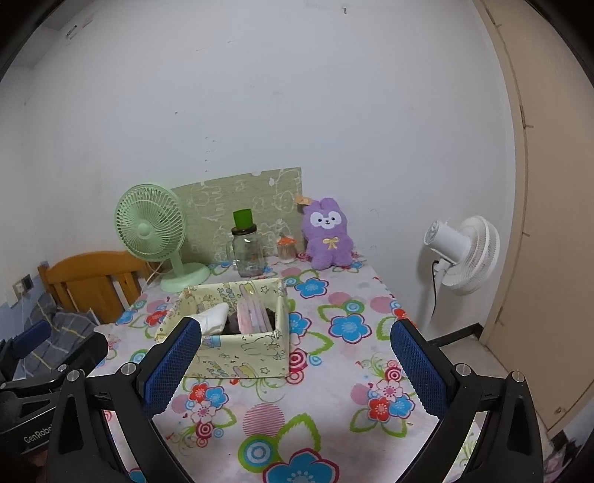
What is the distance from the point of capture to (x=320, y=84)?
22.61 inches

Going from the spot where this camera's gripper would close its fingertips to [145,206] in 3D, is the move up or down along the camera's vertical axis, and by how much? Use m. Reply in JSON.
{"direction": "up", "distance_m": 0.155}

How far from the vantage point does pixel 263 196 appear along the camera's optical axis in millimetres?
706

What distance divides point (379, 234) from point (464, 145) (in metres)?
0.549

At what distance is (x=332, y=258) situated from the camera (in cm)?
63.0

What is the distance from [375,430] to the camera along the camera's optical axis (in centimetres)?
21.1

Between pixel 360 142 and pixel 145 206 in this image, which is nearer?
pixel 145 206

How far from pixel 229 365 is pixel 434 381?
30.0 cm

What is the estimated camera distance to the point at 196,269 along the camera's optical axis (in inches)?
26.72

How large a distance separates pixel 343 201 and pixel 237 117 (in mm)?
440

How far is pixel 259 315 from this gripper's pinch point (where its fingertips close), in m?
0.235

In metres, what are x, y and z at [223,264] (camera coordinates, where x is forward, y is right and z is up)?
(0.747, -0.241, -0.033)

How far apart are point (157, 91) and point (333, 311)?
2.859ft

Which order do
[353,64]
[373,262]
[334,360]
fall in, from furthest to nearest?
[373,262]
[353,64]
[334,360]

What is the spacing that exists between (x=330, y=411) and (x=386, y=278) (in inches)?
26.76

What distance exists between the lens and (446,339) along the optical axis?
1067 mm

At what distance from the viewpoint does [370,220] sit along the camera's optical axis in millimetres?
758

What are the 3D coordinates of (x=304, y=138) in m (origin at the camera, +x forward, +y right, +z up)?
(0.645, 0.029, 0.359)

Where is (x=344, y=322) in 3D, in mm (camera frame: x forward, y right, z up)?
(424, 96, -131)

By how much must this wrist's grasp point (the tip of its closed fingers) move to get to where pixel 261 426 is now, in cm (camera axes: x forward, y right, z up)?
(10.9, -4.6, -19.0)

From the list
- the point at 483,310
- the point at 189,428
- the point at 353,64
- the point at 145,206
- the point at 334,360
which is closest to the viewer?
the point at 189,428

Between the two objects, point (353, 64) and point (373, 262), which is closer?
point (353, 64)

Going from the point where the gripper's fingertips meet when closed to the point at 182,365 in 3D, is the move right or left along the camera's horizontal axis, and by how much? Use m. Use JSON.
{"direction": "left", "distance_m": 0.049}

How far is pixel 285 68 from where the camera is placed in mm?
546

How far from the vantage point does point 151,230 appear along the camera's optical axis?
487 mm

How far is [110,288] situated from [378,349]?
1031 millimetres

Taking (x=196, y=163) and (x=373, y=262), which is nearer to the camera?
(x=196, y=163)
